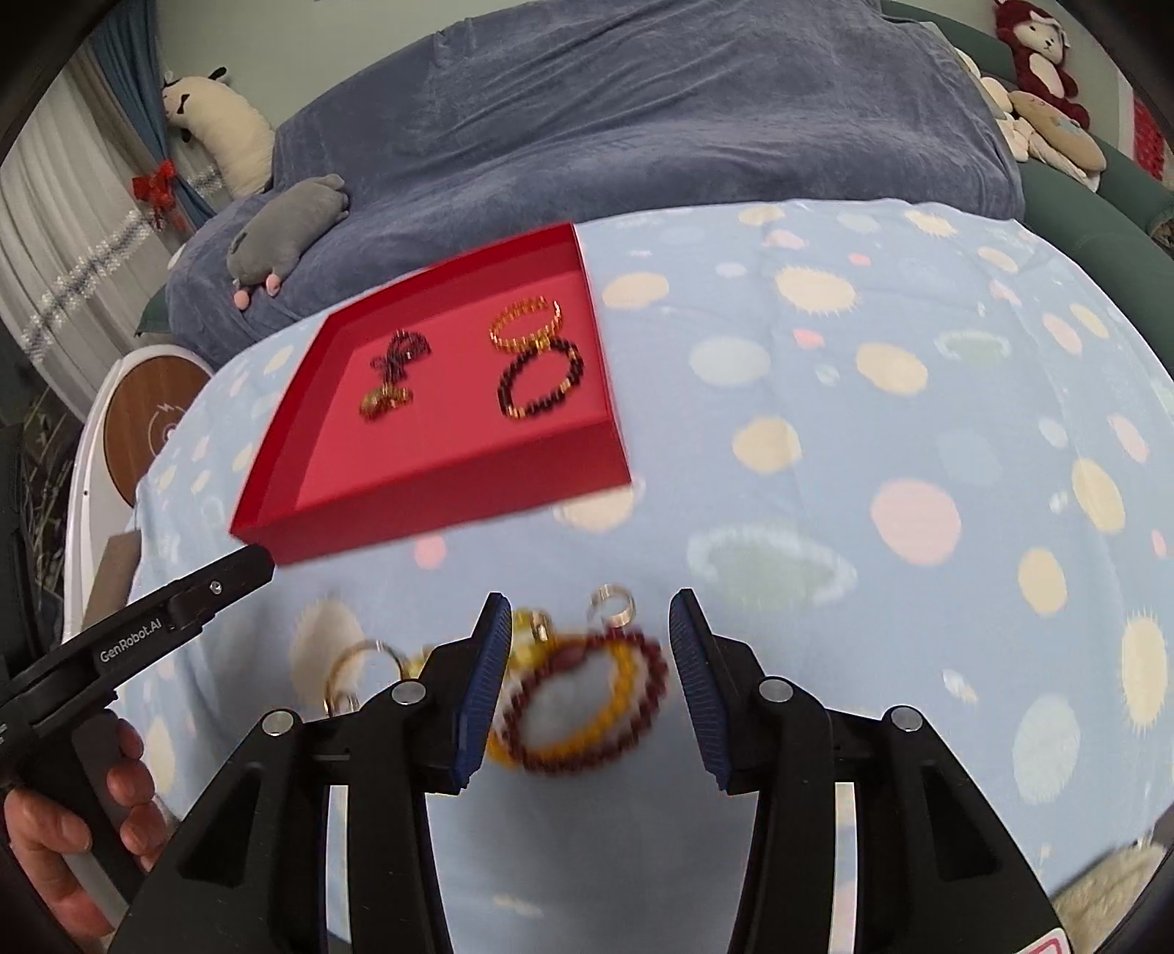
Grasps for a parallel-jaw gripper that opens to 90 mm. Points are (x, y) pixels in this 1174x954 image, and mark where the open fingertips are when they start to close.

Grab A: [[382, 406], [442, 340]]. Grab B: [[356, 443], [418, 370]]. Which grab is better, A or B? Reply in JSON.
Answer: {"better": "B", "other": "finger_hits_object"}

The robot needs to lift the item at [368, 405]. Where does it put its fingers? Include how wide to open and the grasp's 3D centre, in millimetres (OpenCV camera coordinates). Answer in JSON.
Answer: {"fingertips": [[365, 436], [405, 377]], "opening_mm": 60, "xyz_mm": [-151, -66, 310]}

